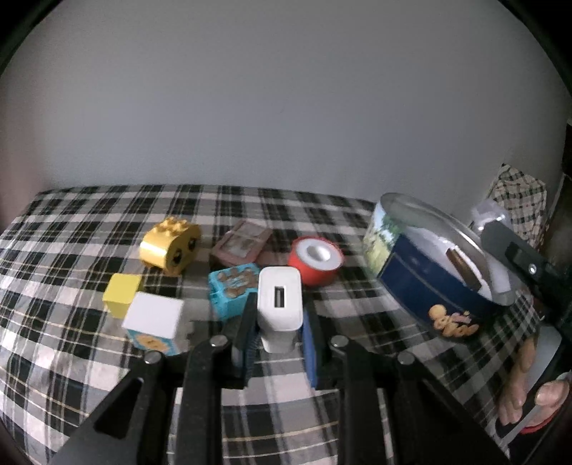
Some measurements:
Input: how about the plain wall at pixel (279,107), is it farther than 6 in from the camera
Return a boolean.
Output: True
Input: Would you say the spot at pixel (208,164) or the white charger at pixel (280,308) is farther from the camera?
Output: spot at pixel (208,164)
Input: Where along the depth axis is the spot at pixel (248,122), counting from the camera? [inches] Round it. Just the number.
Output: 12
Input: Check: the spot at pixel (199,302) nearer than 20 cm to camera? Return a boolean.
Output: True
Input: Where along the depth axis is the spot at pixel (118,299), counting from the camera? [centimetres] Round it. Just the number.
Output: 13
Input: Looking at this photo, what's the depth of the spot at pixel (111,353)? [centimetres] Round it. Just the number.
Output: 11
